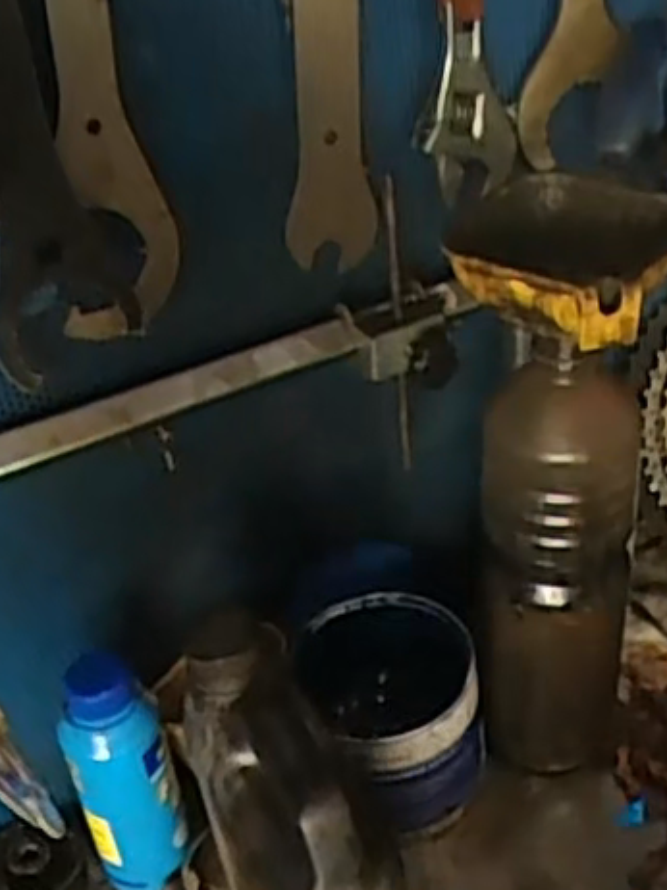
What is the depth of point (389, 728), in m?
0.589
